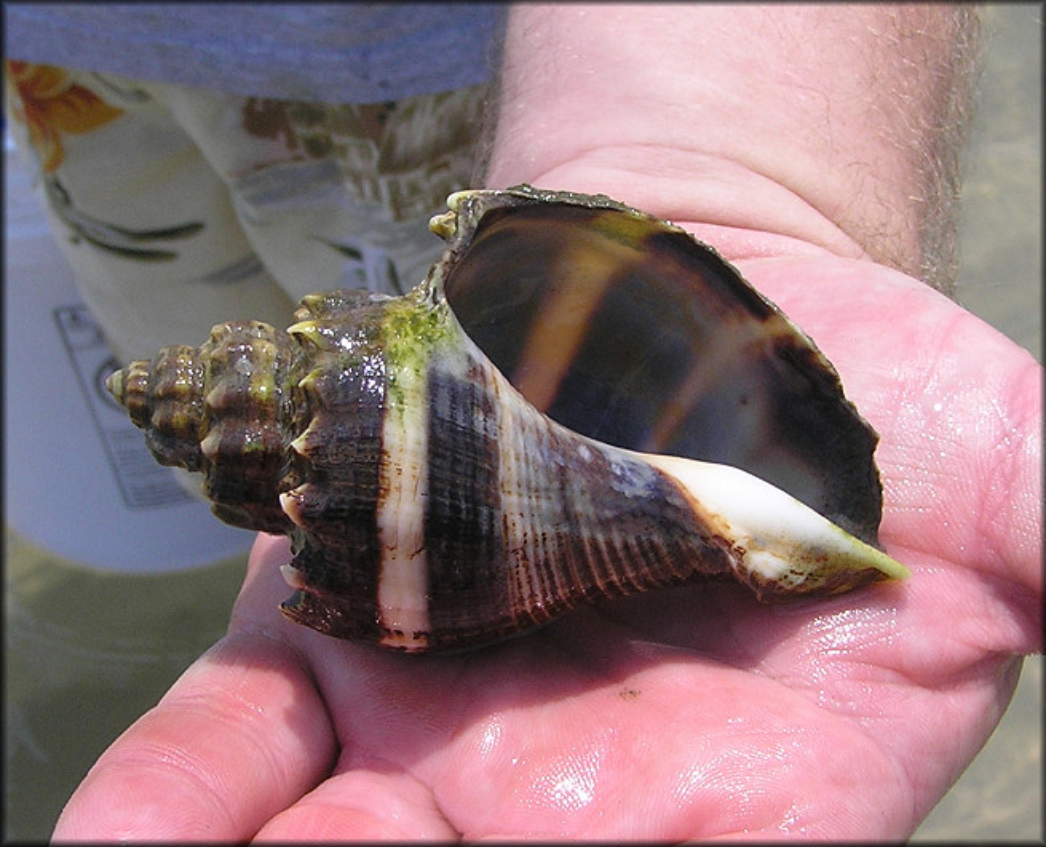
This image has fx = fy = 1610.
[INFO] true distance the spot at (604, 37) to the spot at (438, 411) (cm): 12
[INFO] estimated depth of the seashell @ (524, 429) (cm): 22
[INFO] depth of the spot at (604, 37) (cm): 31
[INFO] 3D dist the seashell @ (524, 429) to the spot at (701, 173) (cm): 7
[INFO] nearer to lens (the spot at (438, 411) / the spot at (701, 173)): spot at (438, 411)
